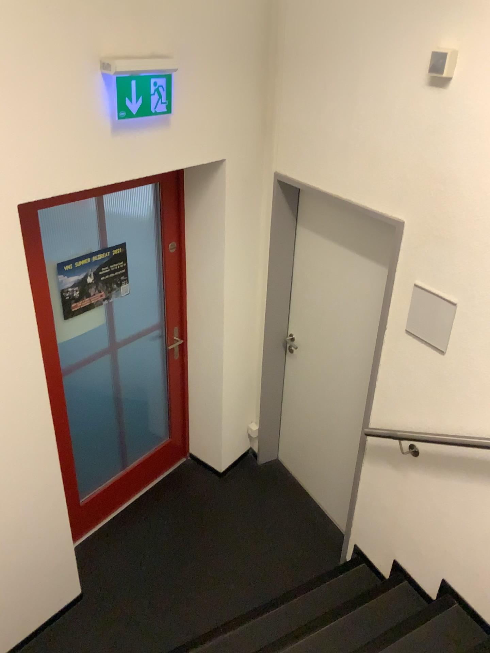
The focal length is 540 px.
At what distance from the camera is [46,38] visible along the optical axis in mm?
1792

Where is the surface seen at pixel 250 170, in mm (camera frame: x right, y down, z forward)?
(33, -796, 2916)

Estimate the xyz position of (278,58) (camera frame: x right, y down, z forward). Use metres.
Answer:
(0.17, -1.27, 2.65)

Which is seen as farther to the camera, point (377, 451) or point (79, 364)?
point (79, 364)

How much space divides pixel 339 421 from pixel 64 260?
5.72 feet

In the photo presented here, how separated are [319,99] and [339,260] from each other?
0.79 m

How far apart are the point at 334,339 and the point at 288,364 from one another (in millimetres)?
554

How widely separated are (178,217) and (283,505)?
6.30ft

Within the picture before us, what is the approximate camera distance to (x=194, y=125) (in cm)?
248

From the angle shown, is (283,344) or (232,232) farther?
(283,344)

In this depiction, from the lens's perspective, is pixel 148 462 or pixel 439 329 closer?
pixel 439 329

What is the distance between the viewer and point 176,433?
12.3 ft

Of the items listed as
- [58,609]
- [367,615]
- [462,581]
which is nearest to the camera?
[462,581]

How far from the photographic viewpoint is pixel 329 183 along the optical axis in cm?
253

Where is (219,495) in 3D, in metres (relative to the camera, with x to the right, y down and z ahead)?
(-0.16, 1.15, 3.56)

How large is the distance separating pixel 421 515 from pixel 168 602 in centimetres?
140

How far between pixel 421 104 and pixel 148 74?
104 centimetres

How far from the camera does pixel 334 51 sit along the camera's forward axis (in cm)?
233

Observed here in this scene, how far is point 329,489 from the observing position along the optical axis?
3342 millimetres

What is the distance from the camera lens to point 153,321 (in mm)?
4184

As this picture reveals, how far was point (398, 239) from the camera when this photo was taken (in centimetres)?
223

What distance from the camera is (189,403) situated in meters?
3.61

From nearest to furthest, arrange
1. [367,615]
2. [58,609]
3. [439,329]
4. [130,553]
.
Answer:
1. [439,329]
2. [367,615]
3. [58,609]
4. [130,553]
